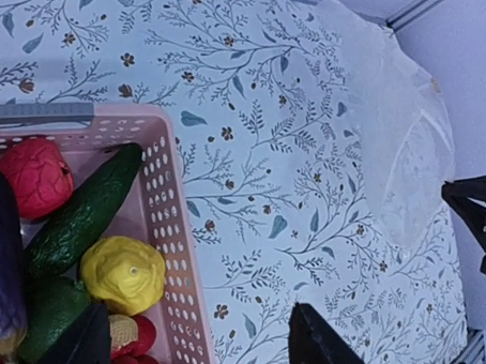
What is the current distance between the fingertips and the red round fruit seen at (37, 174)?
~20.8 centimeters

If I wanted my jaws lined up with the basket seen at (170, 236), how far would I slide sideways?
left 2.5 centimeters

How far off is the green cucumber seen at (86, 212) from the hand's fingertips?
~21.5 centimeters

